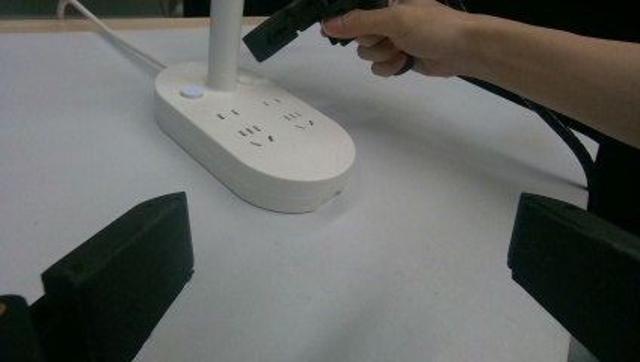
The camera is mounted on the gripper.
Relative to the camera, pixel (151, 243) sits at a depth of 6.6 centimeters.
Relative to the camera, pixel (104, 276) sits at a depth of 5.5 centimeters.
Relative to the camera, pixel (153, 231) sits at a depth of 6.6 centimeters.
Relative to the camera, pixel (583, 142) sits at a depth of 45.9 centimeters.
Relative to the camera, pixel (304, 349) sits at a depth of 15.6 centimeters.
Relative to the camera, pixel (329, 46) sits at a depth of 52.0 centimeters.
